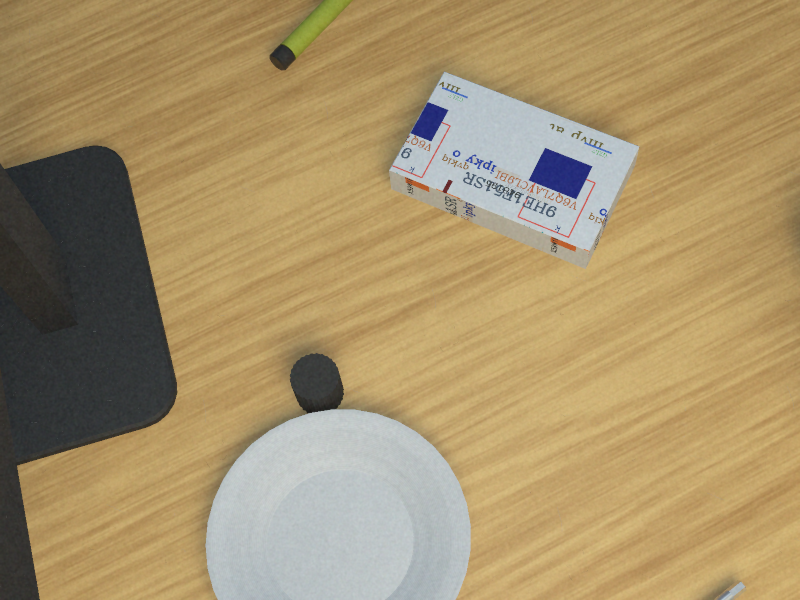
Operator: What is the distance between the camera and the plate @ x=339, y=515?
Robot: Approximately 788 mm.
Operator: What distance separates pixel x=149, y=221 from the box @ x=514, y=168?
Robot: Around 260 mm, point to point.
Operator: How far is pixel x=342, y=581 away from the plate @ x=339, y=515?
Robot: Around 42 mm, point to point.
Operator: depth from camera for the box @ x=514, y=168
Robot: It's about 852 mm away.
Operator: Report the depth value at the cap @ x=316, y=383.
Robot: About 794 mm.
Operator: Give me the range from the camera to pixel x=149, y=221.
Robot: 884 mm.
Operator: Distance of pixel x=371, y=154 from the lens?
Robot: Its depth is about 896 mm.
